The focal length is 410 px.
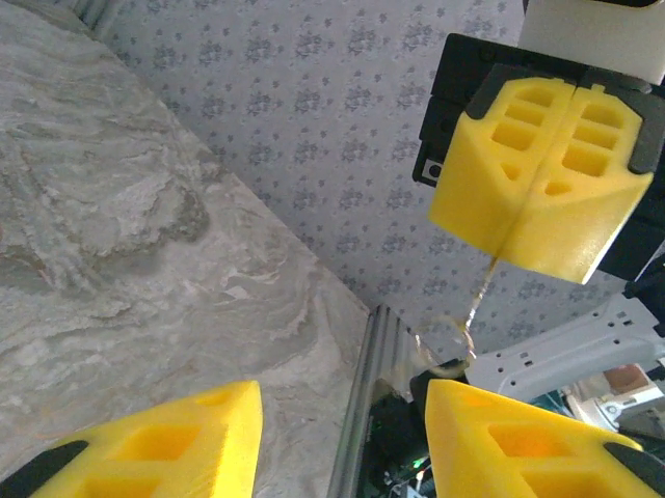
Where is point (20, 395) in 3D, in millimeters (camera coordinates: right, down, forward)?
(-212, 100, 275)

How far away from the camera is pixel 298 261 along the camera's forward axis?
2.216 ft

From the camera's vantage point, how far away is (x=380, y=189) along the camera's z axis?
70.0cm

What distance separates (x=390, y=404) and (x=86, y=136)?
504 mm

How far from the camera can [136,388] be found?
33.7cm

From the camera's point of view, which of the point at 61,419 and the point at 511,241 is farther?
the point at 61,419

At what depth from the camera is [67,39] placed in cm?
58.6

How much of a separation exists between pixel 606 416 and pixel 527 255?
60.27 inches

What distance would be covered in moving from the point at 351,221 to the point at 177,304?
380 mm

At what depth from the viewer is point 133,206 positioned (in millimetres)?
471

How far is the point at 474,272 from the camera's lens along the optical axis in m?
0.727

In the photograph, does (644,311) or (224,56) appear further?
(224,56)

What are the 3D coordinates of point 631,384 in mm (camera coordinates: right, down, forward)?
(950, 427, 1272)

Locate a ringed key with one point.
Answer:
[470,311]

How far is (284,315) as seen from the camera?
0.551 m

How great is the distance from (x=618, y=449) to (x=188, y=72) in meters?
0.778

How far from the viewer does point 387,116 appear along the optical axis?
0.654 meters

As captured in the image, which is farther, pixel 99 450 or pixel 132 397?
pixel 132 397
